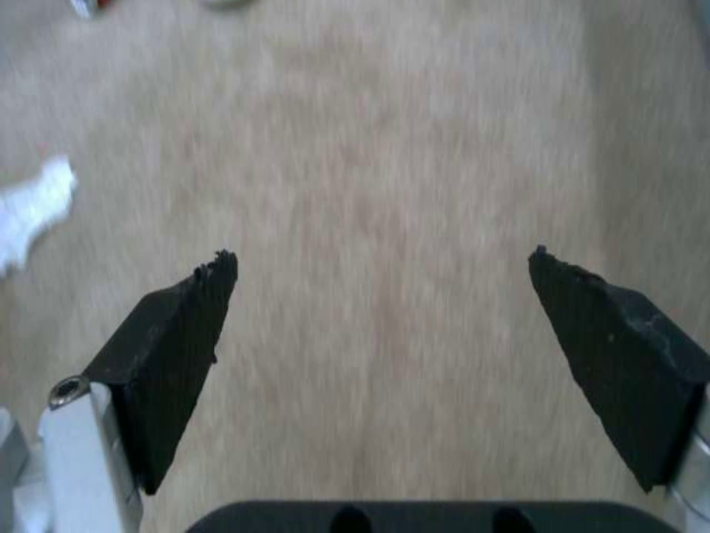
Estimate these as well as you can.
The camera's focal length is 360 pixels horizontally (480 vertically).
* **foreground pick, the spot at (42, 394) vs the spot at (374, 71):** The spot at (42, 394)
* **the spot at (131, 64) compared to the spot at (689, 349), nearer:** The spot at (689, 349)
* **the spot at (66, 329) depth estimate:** 30.8 centimetres
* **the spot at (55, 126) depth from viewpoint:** 42.6 centimetres
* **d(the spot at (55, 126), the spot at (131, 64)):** 10.6 centimetres
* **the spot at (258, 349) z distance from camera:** 28.9 centimetres
